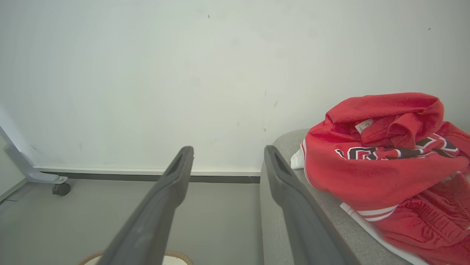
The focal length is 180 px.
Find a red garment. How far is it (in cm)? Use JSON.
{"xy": [392, 168], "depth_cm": 16.7}
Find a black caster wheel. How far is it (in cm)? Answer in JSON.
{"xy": [61, 188], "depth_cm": 71.9}
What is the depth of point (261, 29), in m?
0.441
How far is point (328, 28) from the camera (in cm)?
42.2
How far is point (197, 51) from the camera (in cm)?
48.4
